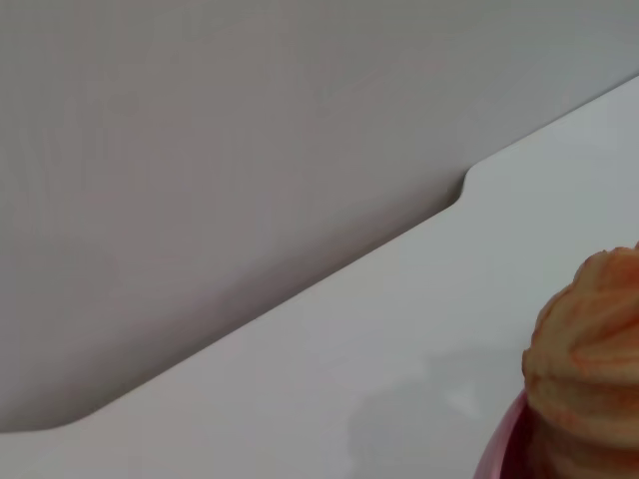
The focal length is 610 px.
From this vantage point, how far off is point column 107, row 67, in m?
roughly 0.25 m
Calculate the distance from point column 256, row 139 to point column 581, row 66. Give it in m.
roughly 0.36 m
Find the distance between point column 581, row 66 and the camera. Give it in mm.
roughly 539 mm
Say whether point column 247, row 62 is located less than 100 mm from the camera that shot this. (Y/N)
N
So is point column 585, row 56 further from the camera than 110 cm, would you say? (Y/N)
N
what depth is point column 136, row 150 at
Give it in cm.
roughly 28 cm
